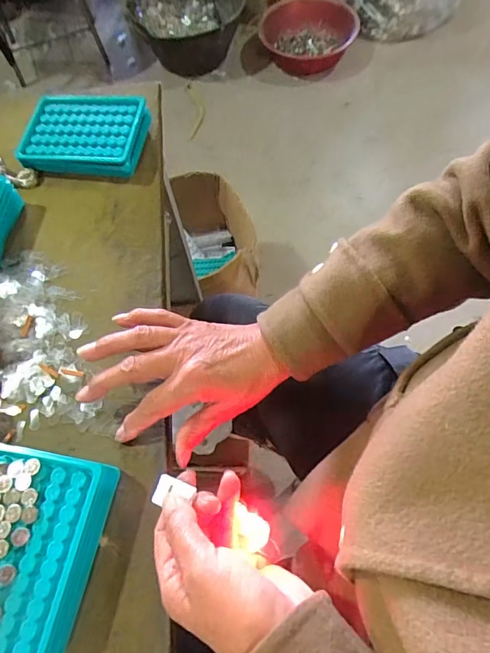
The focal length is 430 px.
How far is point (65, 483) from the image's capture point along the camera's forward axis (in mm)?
309

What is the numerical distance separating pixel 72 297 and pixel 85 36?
1611mm

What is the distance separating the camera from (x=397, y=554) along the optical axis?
7.07 inches

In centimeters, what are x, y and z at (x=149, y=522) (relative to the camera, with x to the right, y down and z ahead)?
(-7.2, 14.7, 32.3)

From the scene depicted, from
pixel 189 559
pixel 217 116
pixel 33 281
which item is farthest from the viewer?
pixel 217 116

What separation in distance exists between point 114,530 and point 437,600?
0.236m

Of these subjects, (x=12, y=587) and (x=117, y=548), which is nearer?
(x=12, y=587)

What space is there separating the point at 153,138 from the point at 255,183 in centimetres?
92.4

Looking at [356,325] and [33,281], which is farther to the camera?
[33,281]

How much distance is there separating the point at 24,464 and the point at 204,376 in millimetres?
144

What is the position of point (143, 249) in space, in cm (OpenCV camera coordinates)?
(-10.2, -7.7, 43.3)

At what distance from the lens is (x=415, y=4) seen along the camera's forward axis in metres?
1.519

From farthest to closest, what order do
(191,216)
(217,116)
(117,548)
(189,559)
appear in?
1. (217,116)
2. (191,216)
3. (117,548)
4. (189,559)

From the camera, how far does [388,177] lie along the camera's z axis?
4.449ft

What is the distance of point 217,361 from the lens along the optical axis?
12.90 inches

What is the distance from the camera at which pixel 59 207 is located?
0.460m

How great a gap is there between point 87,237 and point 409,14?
5.618 ft

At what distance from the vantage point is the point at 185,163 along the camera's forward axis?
1421 millimetres

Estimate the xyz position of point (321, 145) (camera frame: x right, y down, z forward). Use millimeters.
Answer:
(279, -658, 1558)

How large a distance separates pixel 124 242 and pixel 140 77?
153.4cm

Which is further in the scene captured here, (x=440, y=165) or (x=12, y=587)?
(x=440, y=165)

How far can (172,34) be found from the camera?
57.62 inches

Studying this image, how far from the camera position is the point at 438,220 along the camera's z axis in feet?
1.042
